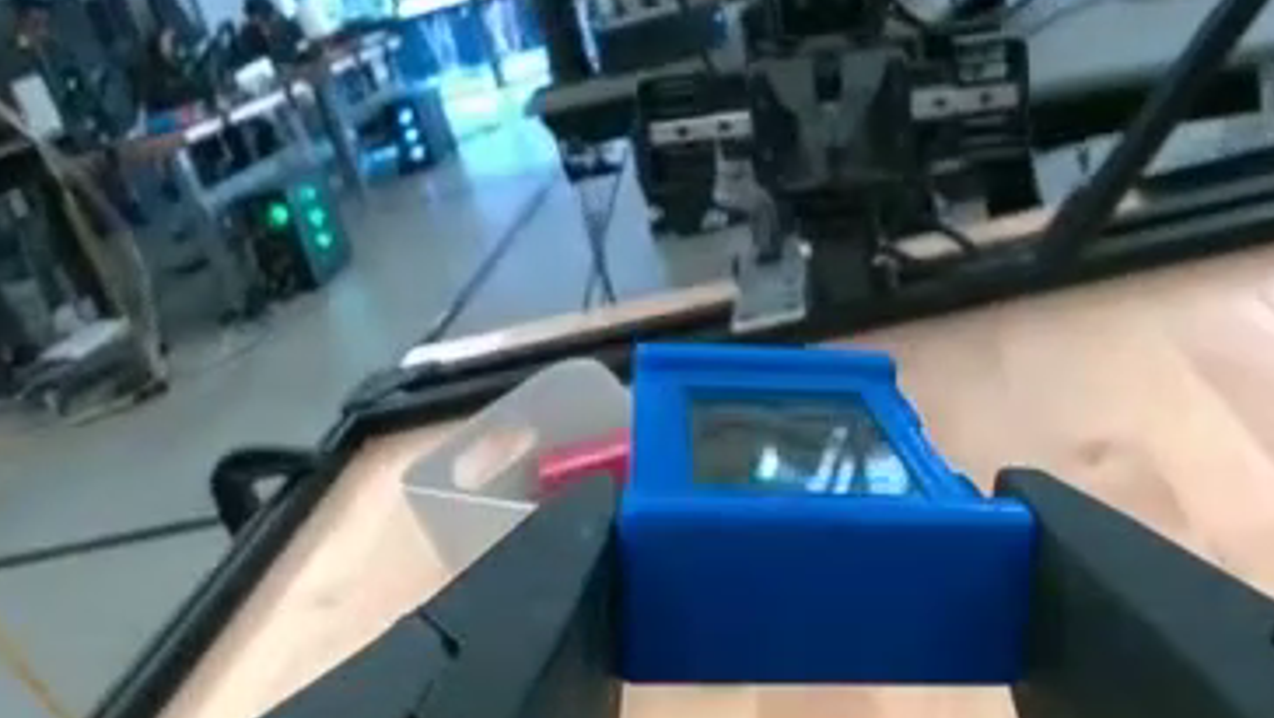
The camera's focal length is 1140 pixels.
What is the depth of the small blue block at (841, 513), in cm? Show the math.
True span ≈ 3.4 cm
Endpoints: (621, 513), (1027, 513)
Apparent span = 1027 - 621 = 406 px
Distance from the camera = focal length · true span / apparent span = 1140 · 3.4 / 406 = 9.5 cm
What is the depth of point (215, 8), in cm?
518.7
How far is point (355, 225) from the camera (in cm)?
558.7
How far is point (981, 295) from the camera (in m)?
0.765
